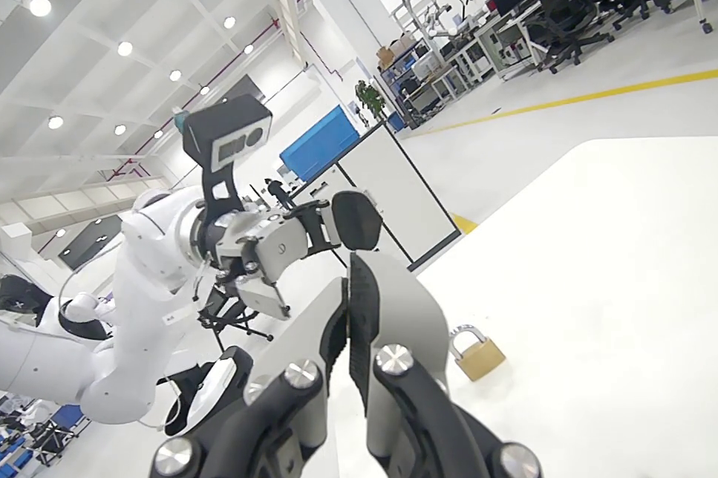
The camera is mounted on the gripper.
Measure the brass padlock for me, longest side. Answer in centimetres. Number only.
6
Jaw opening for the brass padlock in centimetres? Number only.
4
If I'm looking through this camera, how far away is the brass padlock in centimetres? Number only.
37
